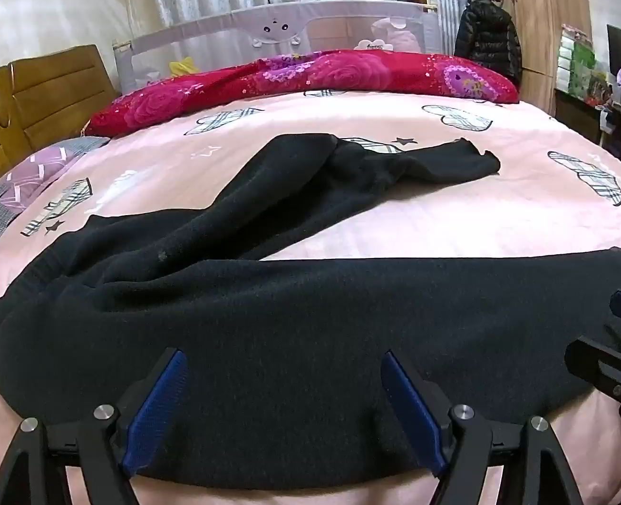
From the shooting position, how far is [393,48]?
138.0cm

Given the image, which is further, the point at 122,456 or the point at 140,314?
the point at 140,314

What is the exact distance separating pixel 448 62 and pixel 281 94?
2.032 feet

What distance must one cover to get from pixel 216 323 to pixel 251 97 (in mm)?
899

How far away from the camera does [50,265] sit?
231 mm

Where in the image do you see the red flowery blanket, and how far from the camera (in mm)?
(314,74), 823 mm

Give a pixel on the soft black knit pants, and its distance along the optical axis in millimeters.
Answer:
(290, 324), 178 millimeters

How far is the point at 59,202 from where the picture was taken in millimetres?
463

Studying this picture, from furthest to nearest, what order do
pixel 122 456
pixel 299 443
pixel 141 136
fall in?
pixel 141 136 → pixel 299 443 → pixel 122 456

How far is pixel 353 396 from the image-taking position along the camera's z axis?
146 mm

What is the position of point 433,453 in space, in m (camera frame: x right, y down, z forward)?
(0.037, 0.056, 0.064)

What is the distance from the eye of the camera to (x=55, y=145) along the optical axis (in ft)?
2.15

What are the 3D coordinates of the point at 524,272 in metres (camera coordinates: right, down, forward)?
(0.183, 0.013, 0.201)

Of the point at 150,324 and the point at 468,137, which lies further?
the point at 468,137

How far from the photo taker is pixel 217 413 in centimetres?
13.9

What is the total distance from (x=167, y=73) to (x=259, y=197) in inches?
69.45

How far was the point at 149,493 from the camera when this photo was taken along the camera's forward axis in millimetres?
104

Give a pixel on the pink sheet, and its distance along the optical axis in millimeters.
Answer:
(385,234), 267 millimeters

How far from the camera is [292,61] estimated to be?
2.818 ft

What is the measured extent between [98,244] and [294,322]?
231 millimetres
